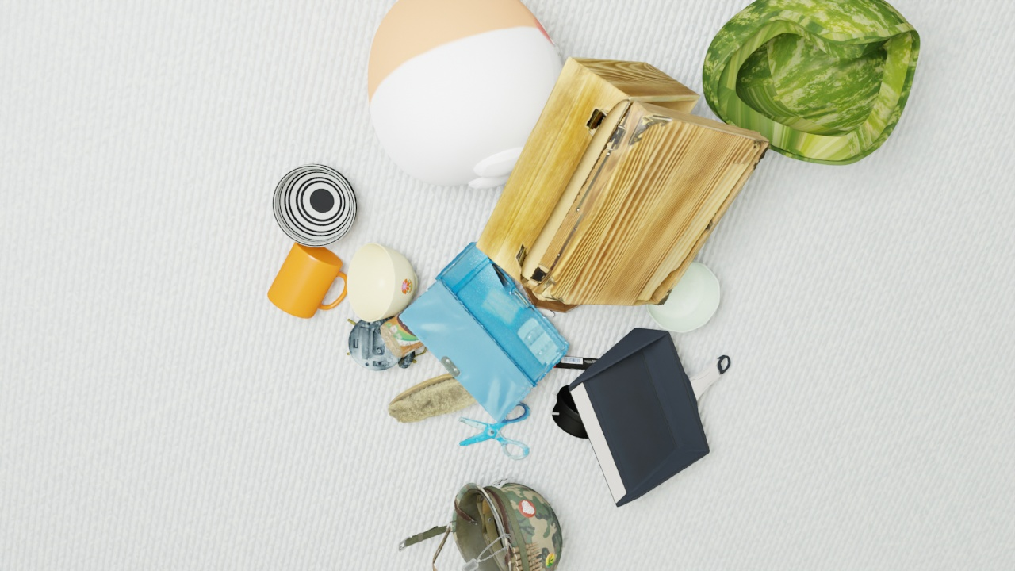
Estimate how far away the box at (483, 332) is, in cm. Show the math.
Edges: (436, 277), (537, 384)
Physical span ≈ 22.3 cm
Span in pixels = √((537 - 436)² + (384 - 277)²) = 147 px
Focal length ≈ 730 px
Distance = focal length · physical span / span in pixels = 730 · 22.3 / 147 = 110.7 cm
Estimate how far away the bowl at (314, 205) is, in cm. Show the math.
Edges: (272, 205), (357, 205)
Physical span ≈ 12.6 cm
Span in pixels = 357 - 272 = 85 px
Distance = focal length · physical span / span in pixels = 730 · 12.6 / 85 = 108.2 cm
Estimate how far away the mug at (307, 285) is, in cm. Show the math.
Edges: (328, 249), (292, 315)
Physical span ≈ 11.6 cm
Span in pixels = √((328 - 292)² + (315 - 249)²) = 75 px
Distance = focal length · physical span / span in pixels = 730 · 11.6 / 75 = 112.9 cm
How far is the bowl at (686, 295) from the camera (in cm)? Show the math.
Edges: (662, 328), (715, 275)
Physical span ≈ 11.8 cm
Span in pixels = √((715 - 662)² + (328 - 275)²) = 75 px
Distance = focal length · physical span / span in pixels = 730 · 11.8 / 75 = 114.9 cm
